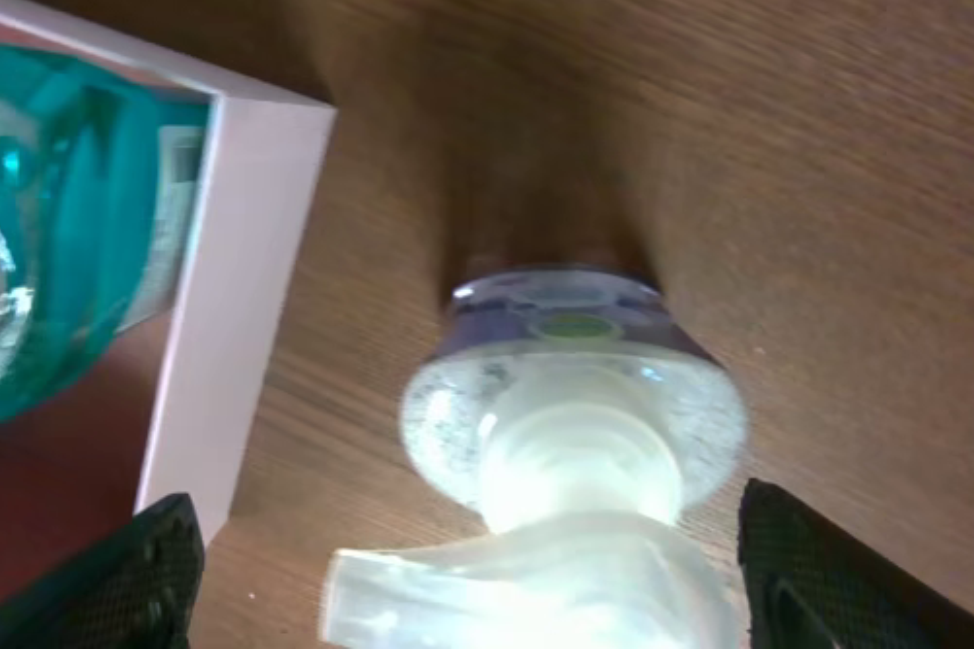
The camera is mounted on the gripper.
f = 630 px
how much further forward from the fingertips to the bottle at (12, 239)
Answer in cm. Return JSON.
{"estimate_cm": 3.4}
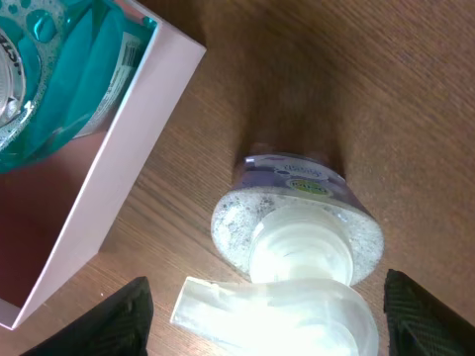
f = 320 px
how much further forward from the fingertips to the bottle at (299, 237)
Answer in cm. Return JSON.
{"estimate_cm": 3.4}
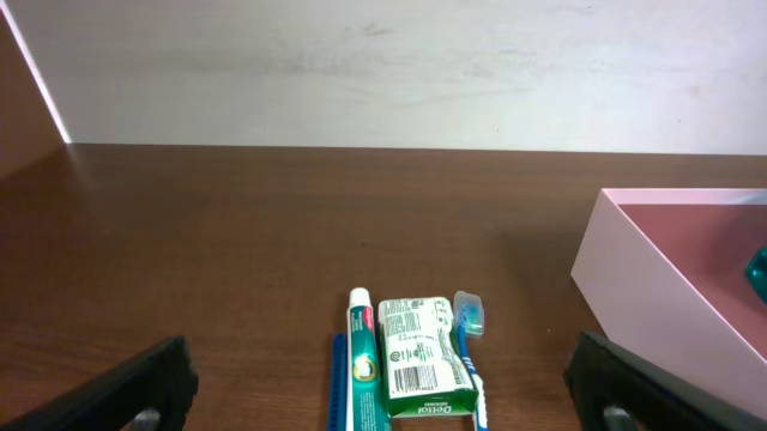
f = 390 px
how much further forward from the fingertips to the toothbrush at (467, 303)
Answer in cm. Return JSON.
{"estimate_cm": 18.6}
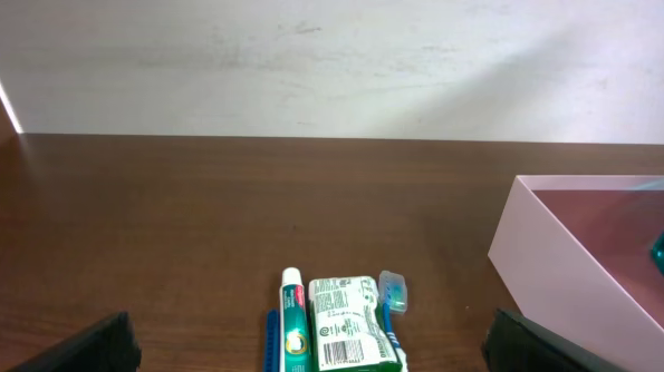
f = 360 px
how much further forward from the fingertips to the green packet at (356, 362)
Answer in cm. Return JSON.
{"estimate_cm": 9.3}
